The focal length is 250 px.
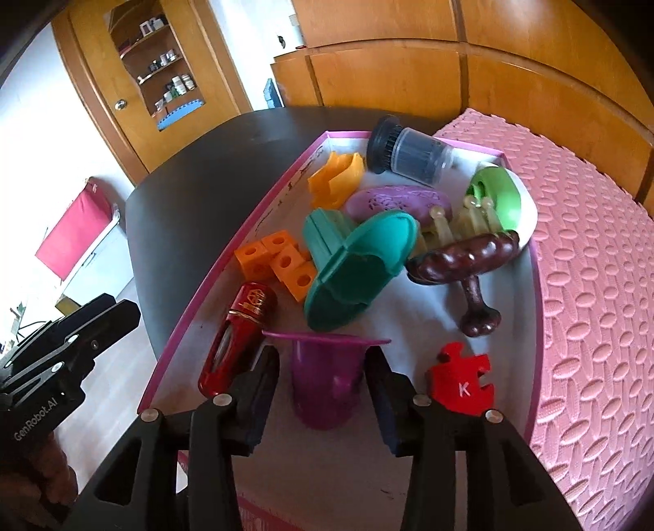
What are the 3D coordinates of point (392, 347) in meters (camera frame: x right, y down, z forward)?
(0.038, 0.033, 0.128)

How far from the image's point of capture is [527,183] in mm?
180

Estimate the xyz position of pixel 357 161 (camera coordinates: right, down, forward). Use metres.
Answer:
(0.031, -0.105, 0.195)

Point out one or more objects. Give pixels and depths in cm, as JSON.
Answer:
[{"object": "pink-walled tray", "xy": [192, 323], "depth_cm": 14.1}, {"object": "purple cup", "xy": [327, 380], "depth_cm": 10.2}, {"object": "dark brown massager", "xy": [470, 262], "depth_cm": 9.1}, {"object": "red lighter", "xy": [237, 339], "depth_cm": 12.8}, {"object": "black-capped jar", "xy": [409, 153], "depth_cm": 16.9}, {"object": "orange clip", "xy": [337, 178], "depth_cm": 17.9}]

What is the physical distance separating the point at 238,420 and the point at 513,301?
6.23 inches

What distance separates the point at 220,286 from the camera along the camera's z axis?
0.156m

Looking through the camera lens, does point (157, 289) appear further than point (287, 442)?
Yes

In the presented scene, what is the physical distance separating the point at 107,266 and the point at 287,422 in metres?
1.583

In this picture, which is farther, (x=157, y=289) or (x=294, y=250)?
(x=157, y=289)

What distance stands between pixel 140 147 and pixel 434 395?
1.837 m

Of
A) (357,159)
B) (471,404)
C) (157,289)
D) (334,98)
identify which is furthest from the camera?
(334,98)

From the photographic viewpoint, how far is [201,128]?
1.369m

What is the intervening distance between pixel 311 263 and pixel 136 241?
0.408m

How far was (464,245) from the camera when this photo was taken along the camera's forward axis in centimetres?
9.2

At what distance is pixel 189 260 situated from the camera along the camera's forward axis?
10.61 inches

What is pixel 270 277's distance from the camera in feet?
0.534

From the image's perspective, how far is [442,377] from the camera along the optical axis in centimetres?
10.0

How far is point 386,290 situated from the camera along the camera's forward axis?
0.485ft
